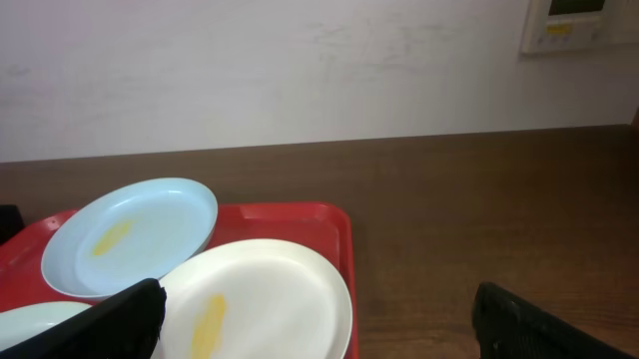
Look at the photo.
How far off is the white plate located at [270, 293] from whoever took this picture? Tell me briefly.

Measured from the camera, the white plate located at [270, 293] is 30.7 cm away.

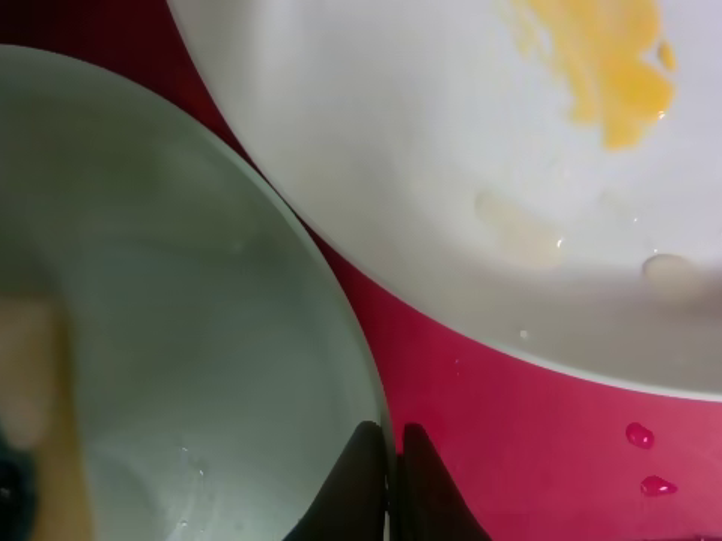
How far off is the spot at pixel [483, 218] from whoever took this picture? Tell me briefly.

Measured from the camera, the spot at pixel [483, 218] is 9.3 cm away.

